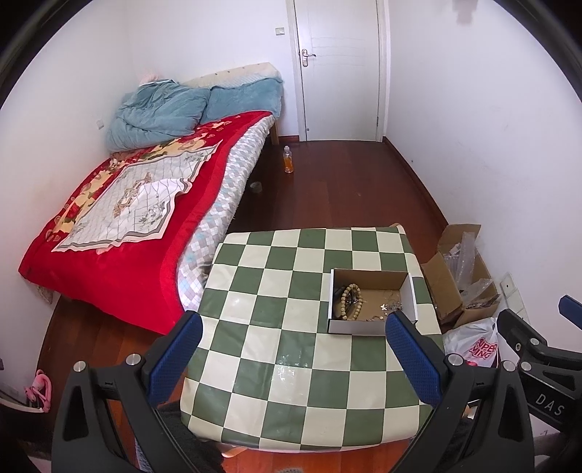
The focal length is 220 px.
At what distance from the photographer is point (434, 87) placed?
0.958 meters

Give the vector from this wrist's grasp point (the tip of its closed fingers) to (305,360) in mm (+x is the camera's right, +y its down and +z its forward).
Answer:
(27, 194, 277)

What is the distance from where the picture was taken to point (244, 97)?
166.8 cm

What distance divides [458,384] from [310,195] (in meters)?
1.549

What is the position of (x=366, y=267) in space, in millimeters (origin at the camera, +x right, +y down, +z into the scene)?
(189, 54, 551)

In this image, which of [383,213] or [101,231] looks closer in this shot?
[101,231]

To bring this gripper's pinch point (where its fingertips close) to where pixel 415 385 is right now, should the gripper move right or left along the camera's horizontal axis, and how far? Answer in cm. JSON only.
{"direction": "right", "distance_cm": 5.3}

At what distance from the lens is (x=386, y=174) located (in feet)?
5.538

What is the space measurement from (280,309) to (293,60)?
221.5 cm

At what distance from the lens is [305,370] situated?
39.3 centimetres

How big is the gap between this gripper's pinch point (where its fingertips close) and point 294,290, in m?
0.400

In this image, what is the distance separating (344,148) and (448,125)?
1243mm

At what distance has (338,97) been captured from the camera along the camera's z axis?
1.868 meters

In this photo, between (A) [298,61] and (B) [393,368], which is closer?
(B) [393,368]

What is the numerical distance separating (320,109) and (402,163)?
0.997 m

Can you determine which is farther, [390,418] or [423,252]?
[423,252]

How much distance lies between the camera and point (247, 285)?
54.2 centimetres

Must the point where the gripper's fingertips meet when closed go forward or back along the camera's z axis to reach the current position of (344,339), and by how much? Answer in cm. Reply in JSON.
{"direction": "forward", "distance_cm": 30.0}

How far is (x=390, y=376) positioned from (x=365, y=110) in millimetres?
2382

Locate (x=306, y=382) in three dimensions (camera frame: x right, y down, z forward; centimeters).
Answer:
(2.8, 26.2, 37.5)

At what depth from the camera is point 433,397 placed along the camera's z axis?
5.6 cm

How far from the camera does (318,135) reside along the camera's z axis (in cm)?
222.0

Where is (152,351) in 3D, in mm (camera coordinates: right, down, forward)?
(-58, 44, 72)

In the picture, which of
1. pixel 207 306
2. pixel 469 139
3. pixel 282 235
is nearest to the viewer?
pixel 207 306

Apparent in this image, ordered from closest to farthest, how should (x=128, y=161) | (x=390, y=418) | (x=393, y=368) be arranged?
(x=390, y=418)
(x=393, y=368)
(x=128, y=161)

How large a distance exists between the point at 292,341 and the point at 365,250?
1.035 ft

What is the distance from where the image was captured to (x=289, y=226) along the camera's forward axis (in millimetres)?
1345
